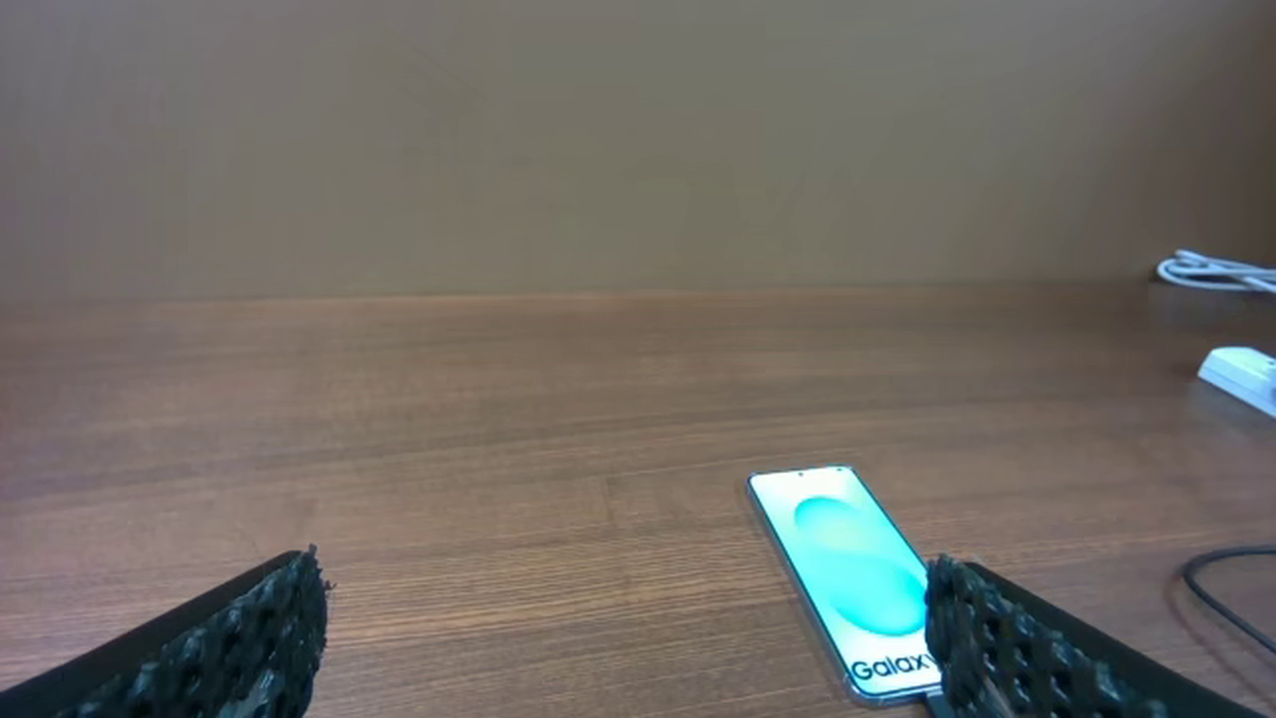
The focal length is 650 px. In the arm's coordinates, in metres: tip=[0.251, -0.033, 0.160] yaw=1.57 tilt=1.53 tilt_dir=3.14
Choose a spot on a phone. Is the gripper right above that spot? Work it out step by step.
Phone: pixel (858, 567)
Spot straight below the gripper: below the image
Error right in the image: about 0.122 m
Error up in the image: about 0.170 m
Image right, in the arm's axes = (cos(yaw), sin(yaw)) = (cos(1.57), sin(1.57)) = (0.001, 1.000)
Image up, in the arm's axes = (-sin(yaw), cos(yaw)) = (-1.000, 0.001)
Move = error right * image right + error up * image up = 0.122 * (0.001, 1.000) + 0.170 * (-1.000, 0.001) = (-0.170, 0.122) m
Goal = tip + move = (0.251, -0.033) + (-0.170, 0.122) = (0.081, 0.089) m
Length of the move = sqrt((-0.170)^2 + 0.122^2) = 0.209 m
Lined up (within 0.02 m)? 0.209 >= 0.02, so no
